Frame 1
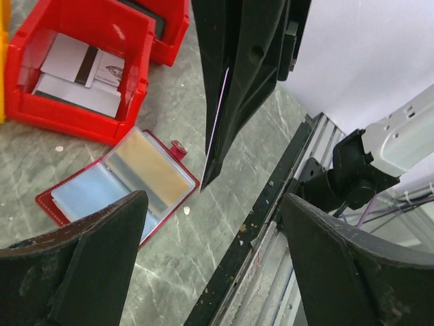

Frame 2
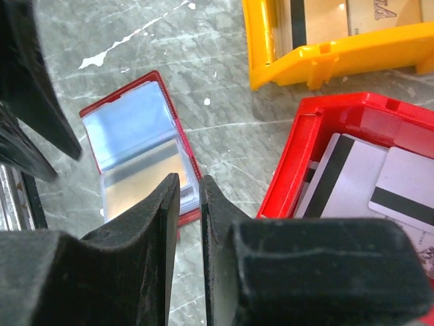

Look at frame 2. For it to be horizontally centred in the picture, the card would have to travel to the left.
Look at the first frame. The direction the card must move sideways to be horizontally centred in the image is right.
